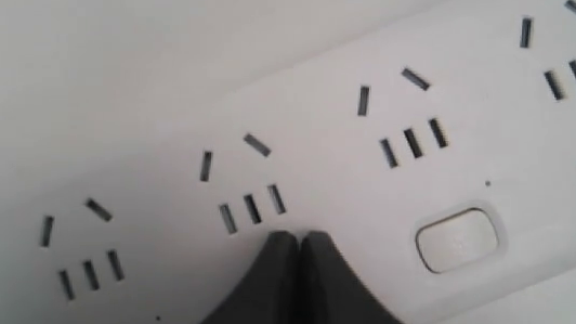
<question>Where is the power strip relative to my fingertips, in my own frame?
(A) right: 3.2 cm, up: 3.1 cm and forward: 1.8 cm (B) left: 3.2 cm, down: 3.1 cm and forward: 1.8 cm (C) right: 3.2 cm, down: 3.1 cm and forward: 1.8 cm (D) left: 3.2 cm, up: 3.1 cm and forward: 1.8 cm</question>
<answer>(A)</answer>
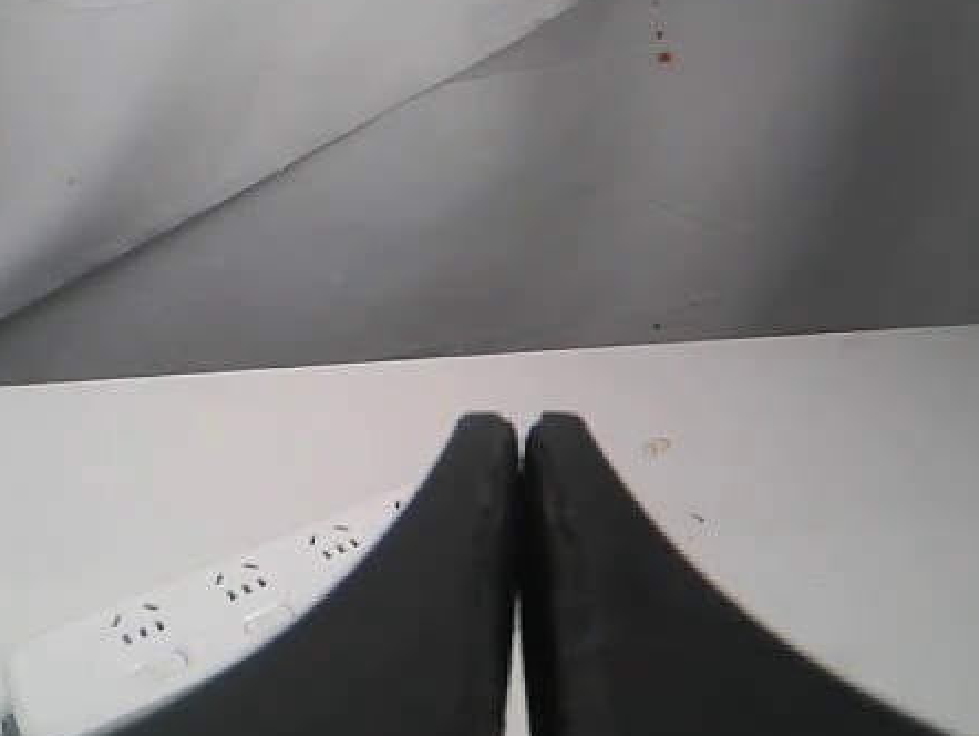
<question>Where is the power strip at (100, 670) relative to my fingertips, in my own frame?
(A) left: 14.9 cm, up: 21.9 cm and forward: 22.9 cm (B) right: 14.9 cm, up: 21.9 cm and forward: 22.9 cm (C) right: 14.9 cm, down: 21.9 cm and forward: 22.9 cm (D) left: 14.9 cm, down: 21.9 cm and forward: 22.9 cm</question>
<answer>(D)</answer>
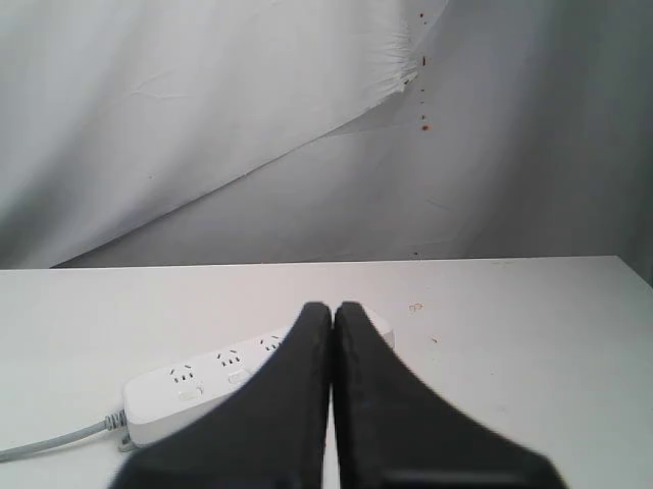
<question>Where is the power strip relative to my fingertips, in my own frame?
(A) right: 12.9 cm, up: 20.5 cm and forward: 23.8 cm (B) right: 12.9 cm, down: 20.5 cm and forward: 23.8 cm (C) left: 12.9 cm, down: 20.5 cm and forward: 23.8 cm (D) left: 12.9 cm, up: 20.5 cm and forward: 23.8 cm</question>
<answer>(C)</answer>
